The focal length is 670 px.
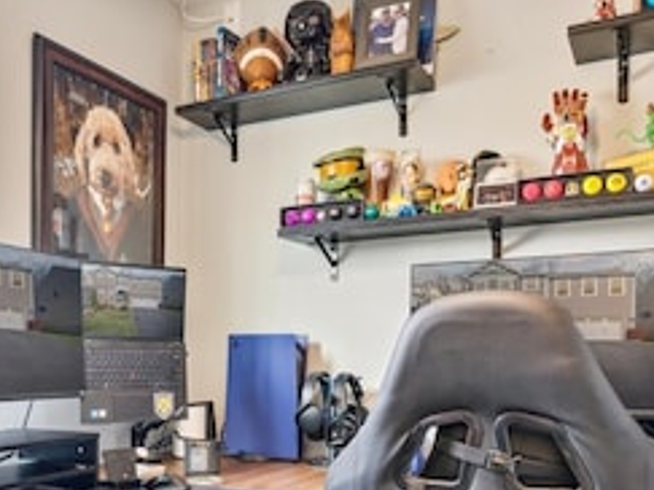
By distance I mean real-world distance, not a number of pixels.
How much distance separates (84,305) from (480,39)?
152 centimetres

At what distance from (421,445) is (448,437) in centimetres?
5

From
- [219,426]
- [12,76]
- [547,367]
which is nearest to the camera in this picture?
[547,367]

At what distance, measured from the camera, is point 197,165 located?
108 inches

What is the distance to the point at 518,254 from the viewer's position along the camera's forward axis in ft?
7.22

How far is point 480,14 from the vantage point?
2.39m

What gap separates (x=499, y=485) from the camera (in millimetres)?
953

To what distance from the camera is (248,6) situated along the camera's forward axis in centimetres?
277

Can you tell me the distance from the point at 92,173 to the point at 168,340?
2.20 feet

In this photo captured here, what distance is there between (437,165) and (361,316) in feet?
1.83

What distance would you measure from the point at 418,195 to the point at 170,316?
87 cm

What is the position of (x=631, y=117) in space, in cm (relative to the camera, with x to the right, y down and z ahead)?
(87, -34, 214)

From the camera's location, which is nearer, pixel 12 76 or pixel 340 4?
pixel 12 76

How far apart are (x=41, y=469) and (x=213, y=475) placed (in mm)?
605

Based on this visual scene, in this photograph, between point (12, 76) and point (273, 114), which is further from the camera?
point (273, 114)

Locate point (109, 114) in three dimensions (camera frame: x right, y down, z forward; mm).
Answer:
(-774, -432, 2408)

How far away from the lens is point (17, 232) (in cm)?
201

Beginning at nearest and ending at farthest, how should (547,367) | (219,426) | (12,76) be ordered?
(547,367)
(12,76)
(219,426)

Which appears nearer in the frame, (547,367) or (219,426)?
(547,367)

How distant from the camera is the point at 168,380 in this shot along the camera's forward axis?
1.99 m

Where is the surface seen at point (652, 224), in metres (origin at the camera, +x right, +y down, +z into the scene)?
(0.92, -0.03, 2.05)

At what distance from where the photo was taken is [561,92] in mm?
2195

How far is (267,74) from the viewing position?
2.50 meters
